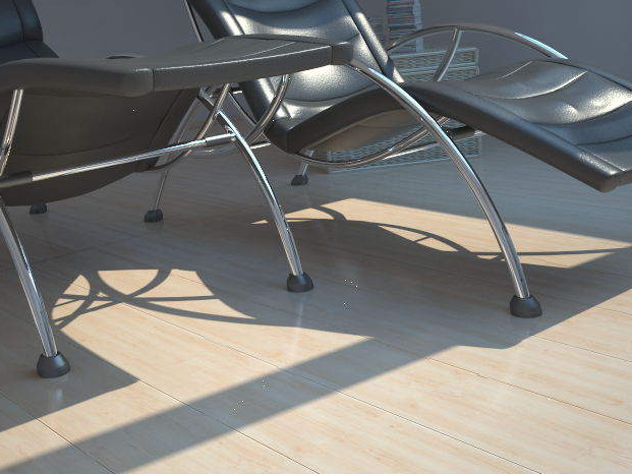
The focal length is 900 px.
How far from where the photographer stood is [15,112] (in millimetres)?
2071

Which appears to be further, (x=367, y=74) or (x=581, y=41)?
(x=581, y=41)

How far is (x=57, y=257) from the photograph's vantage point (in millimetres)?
3060

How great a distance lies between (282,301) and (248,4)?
1.23 metres

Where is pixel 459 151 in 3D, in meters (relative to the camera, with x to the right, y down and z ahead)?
(0.36, -0.22, 2.29)

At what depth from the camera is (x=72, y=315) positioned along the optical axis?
2.45m

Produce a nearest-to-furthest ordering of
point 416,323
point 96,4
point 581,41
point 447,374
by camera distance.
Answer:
point 447,374
point 416,323
point 581,41
point 96,4

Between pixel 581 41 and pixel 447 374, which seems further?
pixel 581 41

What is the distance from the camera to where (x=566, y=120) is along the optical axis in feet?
7.88

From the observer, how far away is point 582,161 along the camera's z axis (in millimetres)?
2131

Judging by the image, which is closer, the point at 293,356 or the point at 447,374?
the point at 447,374

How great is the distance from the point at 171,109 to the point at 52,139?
0.41 meters

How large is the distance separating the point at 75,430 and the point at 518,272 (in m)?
1.11

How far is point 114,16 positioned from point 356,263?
11.5 ft

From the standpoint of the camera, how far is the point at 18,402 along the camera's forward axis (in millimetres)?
1922

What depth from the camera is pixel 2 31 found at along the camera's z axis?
3273 mm

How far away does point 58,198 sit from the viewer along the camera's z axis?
2.72m

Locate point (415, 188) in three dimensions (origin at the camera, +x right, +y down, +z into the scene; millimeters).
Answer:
(406, -199, 3727)

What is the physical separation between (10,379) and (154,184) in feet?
7.43

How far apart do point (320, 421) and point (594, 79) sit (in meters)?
1.44

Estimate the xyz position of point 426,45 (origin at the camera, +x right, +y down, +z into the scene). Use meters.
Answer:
(0.58, -1.00, 4.72)

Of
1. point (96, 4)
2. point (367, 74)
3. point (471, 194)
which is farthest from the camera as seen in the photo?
point (96, 4)

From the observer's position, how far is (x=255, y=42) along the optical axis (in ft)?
7.31
